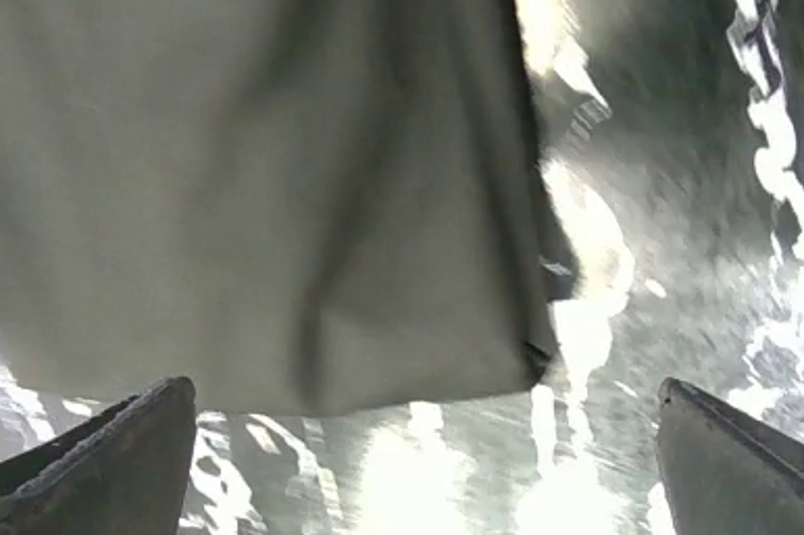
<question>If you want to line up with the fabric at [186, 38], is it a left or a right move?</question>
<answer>In the photo, the fabric at [186, 38] is found to the left of the gripper.</answer>
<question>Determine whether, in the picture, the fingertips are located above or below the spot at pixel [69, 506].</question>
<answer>The fingertips appear above the spot at pixel [69, 506] in the picture.</answer>
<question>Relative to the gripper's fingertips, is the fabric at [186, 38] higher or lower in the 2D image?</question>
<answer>The fabric at [186, 38] is higher in the 2D image.</answer>
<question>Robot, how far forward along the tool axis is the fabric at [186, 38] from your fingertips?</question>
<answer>Along where the gripper points, the separation between its tips and the fabric at [186, 38] is 10.1 centimetres.</answer>
